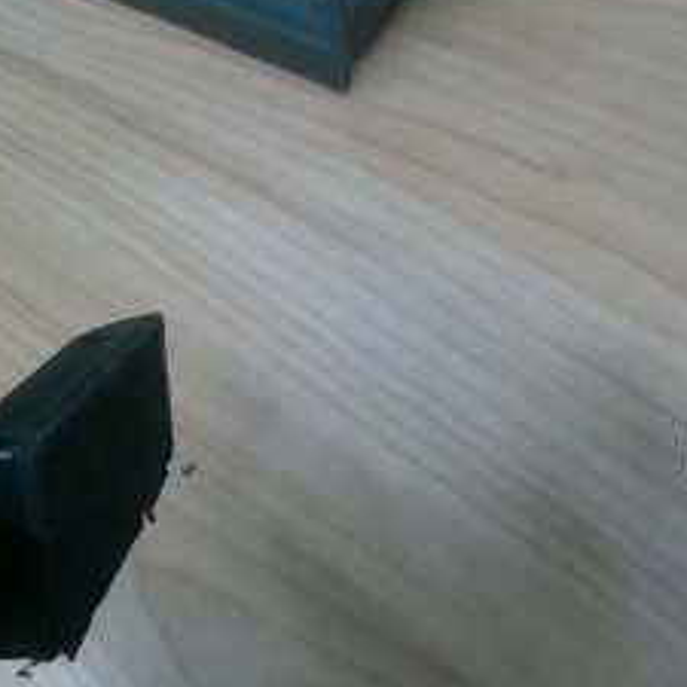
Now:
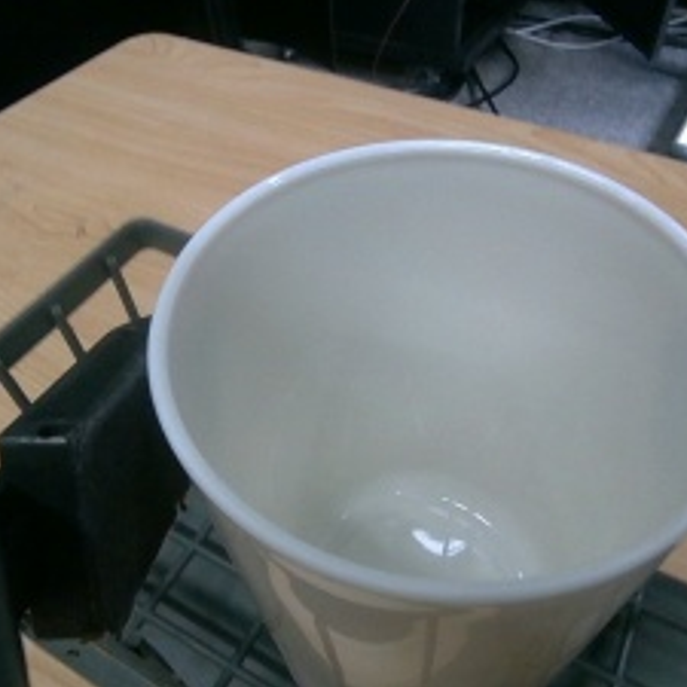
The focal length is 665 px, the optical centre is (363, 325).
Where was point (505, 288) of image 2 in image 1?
out of view
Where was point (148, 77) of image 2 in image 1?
out of view
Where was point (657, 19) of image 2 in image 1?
out of view
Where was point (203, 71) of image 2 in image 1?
out of view
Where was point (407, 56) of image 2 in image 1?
out of view
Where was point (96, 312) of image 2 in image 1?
out of view
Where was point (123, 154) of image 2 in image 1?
out of view
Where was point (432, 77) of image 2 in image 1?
out of view
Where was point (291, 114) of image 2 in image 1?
out of view
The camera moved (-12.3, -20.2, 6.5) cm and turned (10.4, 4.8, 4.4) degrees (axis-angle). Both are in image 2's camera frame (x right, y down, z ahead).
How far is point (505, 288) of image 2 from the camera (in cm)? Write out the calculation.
Match in image 1: out of view, so can't triangulate
Depth ≈ 10.9 cm
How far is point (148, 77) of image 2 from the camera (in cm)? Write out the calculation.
Match in image 1: out of view, so can't triangulate
Depth ≈ 44.7 cm
